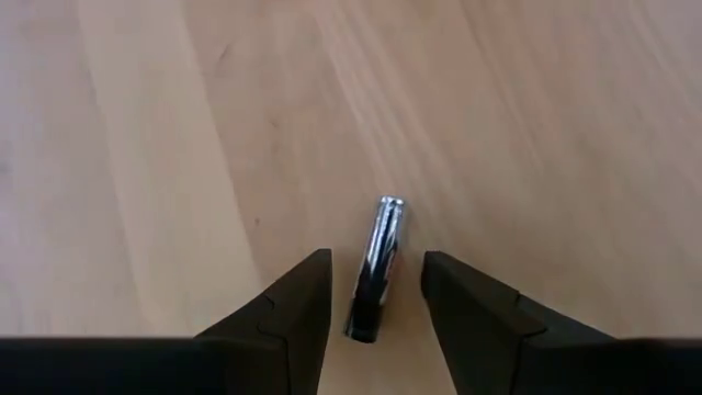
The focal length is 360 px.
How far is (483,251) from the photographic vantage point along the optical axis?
9.4 centimetres

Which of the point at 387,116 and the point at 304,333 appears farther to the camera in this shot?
the point at 387,116

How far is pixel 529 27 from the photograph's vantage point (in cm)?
9.7

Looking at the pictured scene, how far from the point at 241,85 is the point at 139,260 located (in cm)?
6.6

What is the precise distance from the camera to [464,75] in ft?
0.327

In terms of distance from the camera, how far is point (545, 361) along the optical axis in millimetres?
54

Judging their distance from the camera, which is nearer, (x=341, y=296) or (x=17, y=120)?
(x=341, y=296)

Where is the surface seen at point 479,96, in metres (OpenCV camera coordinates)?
(0.035, -0.029, 0.098)

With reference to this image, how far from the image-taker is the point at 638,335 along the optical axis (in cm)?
8.4

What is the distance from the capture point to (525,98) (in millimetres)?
96

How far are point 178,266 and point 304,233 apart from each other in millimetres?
44

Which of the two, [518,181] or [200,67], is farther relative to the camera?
[200,67]

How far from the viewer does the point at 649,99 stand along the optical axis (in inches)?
3.51

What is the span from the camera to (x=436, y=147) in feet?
0.326

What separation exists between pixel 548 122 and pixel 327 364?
0.294 feet

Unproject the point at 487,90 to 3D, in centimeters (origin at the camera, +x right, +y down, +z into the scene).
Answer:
(3.7, -3.1, 9.8)

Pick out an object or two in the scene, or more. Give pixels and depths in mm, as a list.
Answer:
- single battery (375, 269): 97 mm

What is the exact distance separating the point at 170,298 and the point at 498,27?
0.418 ft
